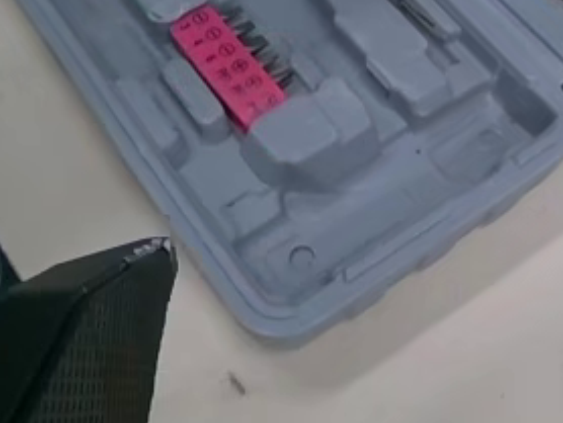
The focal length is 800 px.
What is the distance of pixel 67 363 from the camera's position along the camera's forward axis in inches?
2.86

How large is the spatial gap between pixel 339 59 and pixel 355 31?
10mm

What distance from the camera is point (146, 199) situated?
9.83 inches

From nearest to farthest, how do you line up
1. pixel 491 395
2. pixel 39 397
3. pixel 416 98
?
pixel 39 397, pixel 491 395, pixel 416 98

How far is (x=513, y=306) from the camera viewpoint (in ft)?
0.749

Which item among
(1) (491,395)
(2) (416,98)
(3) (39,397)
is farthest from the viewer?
(2) (416,98)

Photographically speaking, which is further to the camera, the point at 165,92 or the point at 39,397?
the point at 165,92

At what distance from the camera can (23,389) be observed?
0.067 m

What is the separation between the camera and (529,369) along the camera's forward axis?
0.721 ft

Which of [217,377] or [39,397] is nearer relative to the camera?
[39,397]

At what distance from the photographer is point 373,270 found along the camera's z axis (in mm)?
216

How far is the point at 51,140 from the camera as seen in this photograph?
10.31 inches

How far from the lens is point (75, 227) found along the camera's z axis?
0.247 metres

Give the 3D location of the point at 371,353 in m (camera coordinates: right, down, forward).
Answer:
(0.025, 0.039, 0.225)

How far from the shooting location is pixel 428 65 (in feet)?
0.817

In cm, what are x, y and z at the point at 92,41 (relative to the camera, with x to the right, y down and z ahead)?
(-6.1, -5.6, 26.8)

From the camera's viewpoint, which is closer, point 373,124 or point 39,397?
point 39,397

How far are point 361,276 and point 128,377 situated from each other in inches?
5.25

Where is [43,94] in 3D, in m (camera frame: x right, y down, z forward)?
(-0.077, -0.039, 0.270)

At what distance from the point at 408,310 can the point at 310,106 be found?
67 millimetres

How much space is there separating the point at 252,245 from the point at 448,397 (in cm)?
6.9

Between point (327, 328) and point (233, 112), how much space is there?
71 millimetres

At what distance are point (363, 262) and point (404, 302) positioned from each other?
2.3 cm
